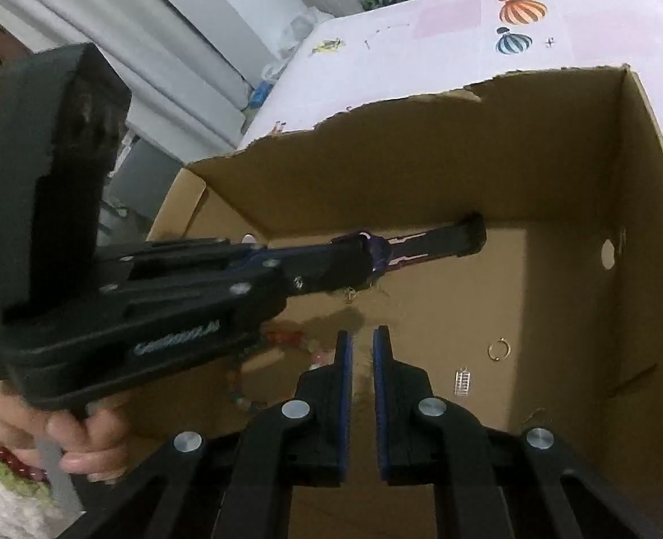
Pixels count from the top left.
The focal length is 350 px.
pixel (589,89) → the small silver charm at pixel (463,382) length	6.5 in
measured depth of pixel (589,89)	3.9 in
measured depth of pixel (507,114)	5.2 in
sensor-to-small silver charm at pixel (463,382) distance	7.2 in
